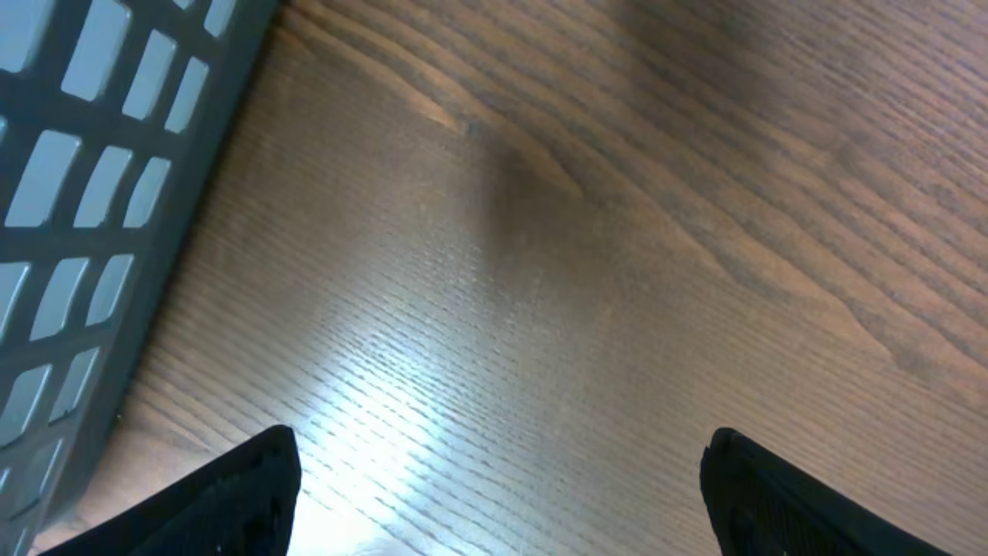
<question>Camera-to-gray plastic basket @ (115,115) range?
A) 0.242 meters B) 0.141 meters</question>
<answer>B) 0.141 meters</answer>
